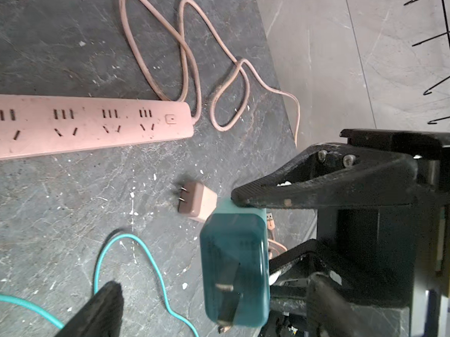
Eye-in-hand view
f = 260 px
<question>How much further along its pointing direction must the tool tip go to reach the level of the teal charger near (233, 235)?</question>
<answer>1.2 cm in the pointing direction.</answer>
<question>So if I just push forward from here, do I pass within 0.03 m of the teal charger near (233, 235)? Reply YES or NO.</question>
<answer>YES</answer>
